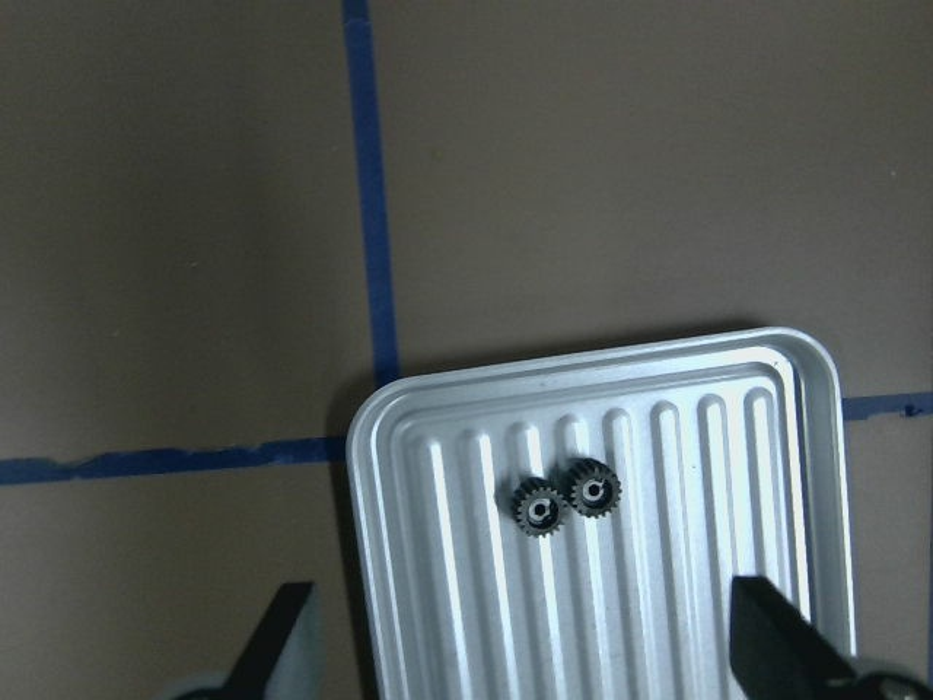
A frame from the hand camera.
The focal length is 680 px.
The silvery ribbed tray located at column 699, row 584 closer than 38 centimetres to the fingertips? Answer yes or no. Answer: Yes.
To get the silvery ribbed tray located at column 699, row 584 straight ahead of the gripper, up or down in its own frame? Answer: Down.
